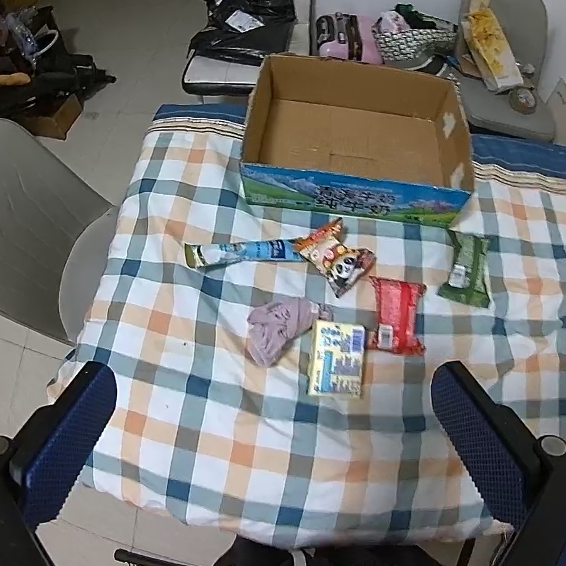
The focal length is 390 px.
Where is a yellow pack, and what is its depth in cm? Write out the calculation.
Location: (337, 359)
Edges: (334, 395), (339, 323)
Span in the image = sqrt((339 - 334)**2 + (395 - 323)**2) = 72 px
True span ~ 9.2 cm
Depth = focal length * true span / span in the image = 390 * 9.2 / 72 = 49.8 cm
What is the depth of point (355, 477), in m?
0.43
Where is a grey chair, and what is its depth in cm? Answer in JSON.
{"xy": [12, 226], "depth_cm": 73.3}
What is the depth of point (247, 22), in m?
1.25
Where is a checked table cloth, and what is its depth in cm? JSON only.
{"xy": [205, 420], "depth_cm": 46.5}
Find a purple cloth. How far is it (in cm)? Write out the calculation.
Location: (279, 328)
Edges: (246, 354), (302, 297)
Span in the image = sqrt((302 - 246)**2 + (354 - 297)**2) = 80 px
True span ~ 10.8 cm
Depth = focal length * true span / span in the image = 390 * 10.8 / 80 = 52.6 cm
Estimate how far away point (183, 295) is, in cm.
54.0
